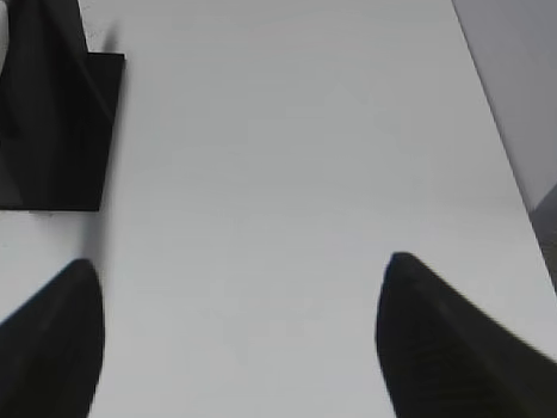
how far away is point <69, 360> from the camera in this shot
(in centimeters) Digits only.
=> 9.8
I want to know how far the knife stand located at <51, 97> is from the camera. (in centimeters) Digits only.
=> 36.8
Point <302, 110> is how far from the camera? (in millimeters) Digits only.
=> 470
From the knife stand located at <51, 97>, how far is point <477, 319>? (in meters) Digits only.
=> 0.338
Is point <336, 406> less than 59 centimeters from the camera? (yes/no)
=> yes
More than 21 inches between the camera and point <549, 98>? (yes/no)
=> no
